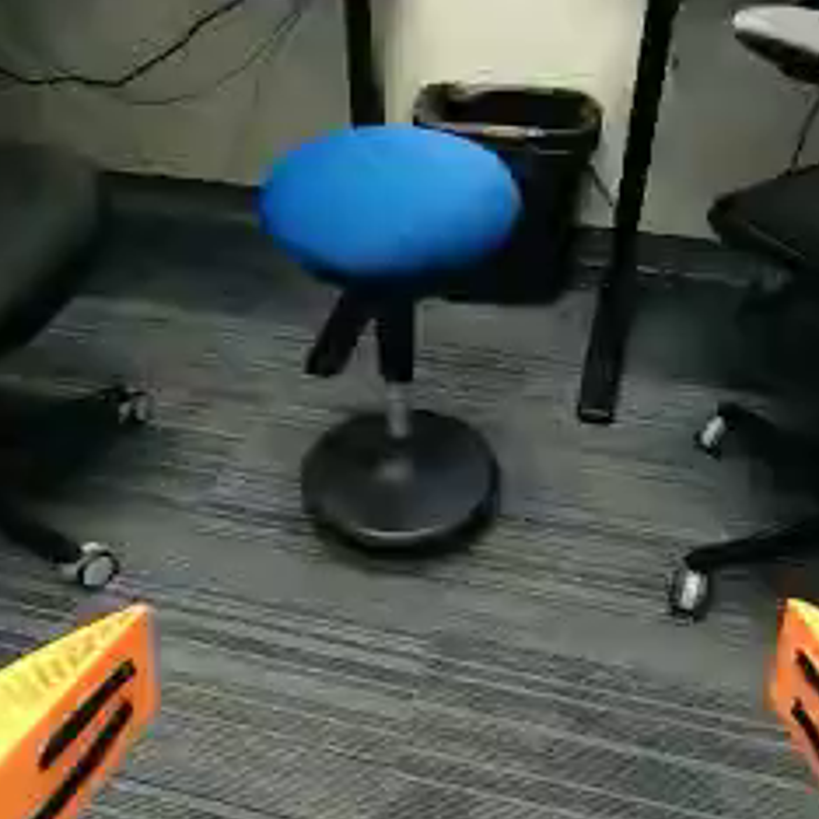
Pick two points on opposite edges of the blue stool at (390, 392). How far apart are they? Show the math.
Physical size ≈ 60.0 cm
Edges: (390, 127), (390, 551)
Apparent size = 551 − 127 = 424 px
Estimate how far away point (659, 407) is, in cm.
161.8
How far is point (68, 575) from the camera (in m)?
1.245
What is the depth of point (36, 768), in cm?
14.3
